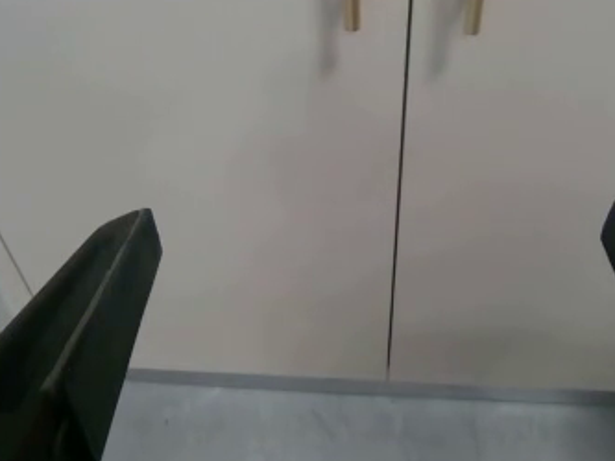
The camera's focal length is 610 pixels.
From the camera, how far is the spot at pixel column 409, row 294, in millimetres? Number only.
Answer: 598
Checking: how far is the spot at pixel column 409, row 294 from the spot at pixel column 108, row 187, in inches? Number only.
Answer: 12
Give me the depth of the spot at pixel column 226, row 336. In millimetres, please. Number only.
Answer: 664
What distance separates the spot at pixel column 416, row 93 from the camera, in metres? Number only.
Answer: 0.45
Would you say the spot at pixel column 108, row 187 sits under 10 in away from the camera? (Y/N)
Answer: N
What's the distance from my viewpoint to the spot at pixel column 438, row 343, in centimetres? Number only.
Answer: 65
